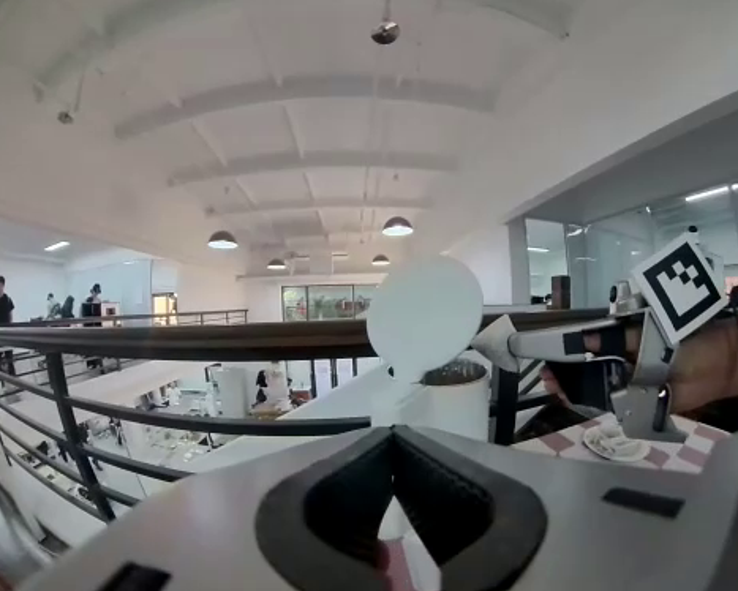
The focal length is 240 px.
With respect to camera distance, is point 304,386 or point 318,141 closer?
point 318,141

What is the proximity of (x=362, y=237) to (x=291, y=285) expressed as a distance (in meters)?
2.192

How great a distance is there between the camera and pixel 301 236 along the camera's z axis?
597.8 cm

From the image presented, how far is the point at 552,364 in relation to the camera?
0.643 ft

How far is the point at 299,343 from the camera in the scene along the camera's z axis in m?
0.463

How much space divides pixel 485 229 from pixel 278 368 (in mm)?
7130

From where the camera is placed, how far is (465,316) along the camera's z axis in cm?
22.3

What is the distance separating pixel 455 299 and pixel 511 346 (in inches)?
2.86

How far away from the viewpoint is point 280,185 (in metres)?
4.607

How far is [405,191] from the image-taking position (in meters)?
4.997

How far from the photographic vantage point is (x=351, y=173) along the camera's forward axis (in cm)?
436.6

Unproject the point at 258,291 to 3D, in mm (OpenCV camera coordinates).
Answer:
(-2805, -115, 5824)

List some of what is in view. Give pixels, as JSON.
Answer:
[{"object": "railing", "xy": [114, 343]}]

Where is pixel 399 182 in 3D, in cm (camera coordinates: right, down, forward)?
(59.0, -232.5, 463.6)

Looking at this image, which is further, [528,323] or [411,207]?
[411,207]

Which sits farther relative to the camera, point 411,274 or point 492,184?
point 492,184

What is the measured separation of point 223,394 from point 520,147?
9573mm

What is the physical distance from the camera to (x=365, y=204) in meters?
5.213
